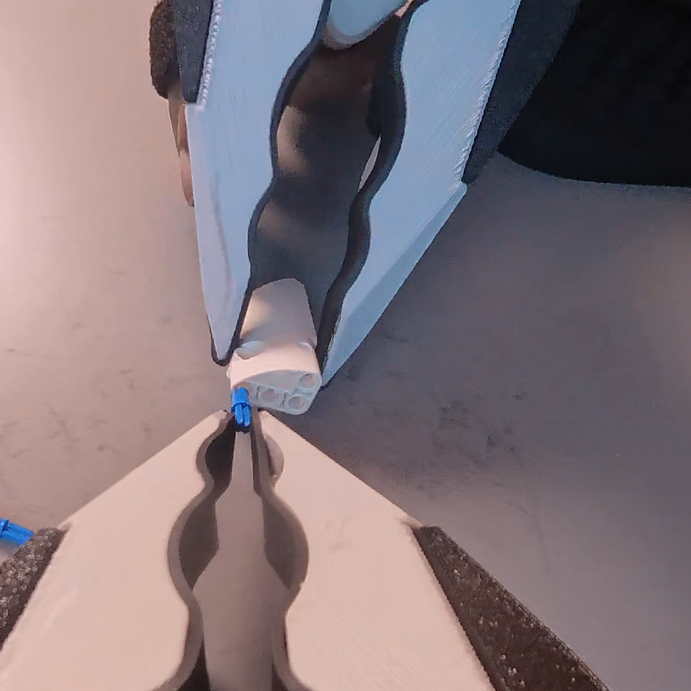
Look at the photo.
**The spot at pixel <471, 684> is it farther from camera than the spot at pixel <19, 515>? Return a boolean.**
False

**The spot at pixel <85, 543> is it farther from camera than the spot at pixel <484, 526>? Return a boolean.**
False

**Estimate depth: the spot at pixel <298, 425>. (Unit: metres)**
It's roughly 0.184 m from the lens.

